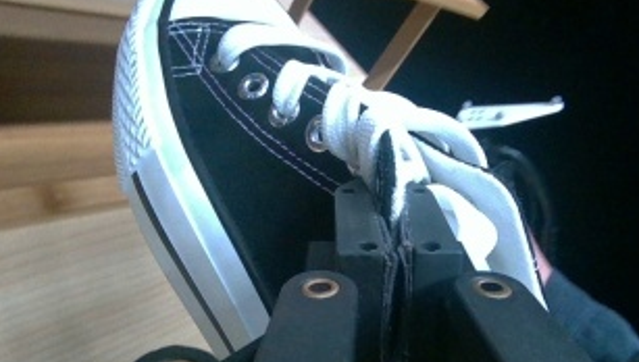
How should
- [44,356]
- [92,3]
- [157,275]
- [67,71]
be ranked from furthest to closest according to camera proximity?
1. [92,3]
2. [67,71]
3. [157,275]
4. [44,356]

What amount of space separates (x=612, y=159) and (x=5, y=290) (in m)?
1.198

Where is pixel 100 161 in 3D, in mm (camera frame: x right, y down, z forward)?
(-148, -13, 311)

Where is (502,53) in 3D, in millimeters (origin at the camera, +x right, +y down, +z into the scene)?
(476, -332, 1170)

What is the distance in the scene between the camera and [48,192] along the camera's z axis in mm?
270

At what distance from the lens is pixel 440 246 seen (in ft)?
0.267

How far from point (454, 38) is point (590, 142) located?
442 mm

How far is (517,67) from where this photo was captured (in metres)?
1.155

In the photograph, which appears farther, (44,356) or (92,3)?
(92,3)

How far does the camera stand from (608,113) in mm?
1047

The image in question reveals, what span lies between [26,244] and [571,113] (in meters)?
1.168

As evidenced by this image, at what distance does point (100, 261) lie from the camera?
26.7cm

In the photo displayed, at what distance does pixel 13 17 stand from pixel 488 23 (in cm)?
109.7

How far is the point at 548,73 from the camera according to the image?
111.5 centimetres

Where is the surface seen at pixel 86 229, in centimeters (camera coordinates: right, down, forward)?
(-14.0, 3.0, 27.6)

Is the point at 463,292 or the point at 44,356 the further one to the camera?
the point at 44,356

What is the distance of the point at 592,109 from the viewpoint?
106.7 cm

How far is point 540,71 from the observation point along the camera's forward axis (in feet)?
3.691

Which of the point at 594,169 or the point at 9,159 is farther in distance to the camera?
the point at 594,169

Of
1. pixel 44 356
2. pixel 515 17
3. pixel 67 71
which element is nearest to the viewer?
pixel 44 356

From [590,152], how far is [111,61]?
108.9 centimetres

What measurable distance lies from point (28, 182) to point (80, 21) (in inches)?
7.51

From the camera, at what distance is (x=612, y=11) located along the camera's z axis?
39.78 inches
